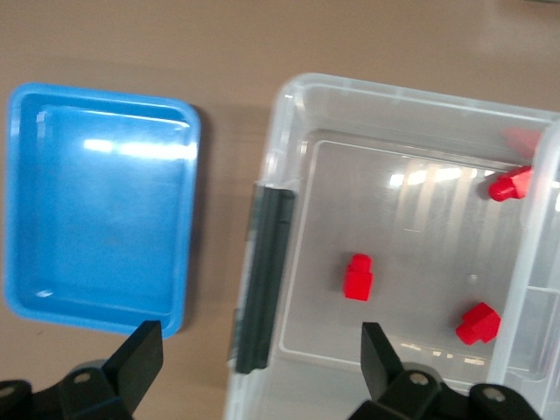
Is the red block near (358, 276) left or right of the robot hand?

Right

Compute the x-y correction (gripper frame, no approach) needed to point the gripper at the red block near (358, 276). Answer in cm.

Right by 10.6 centimeters; down by 4.1 centimeters

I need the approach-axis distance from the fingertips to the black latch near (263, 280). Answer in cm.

~14.4 centimeters

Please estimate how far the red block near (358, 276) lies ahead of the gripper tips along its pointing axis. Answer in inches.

~10.4 inches

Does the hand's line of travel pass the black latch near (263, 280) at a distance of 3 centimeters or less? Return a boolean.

True

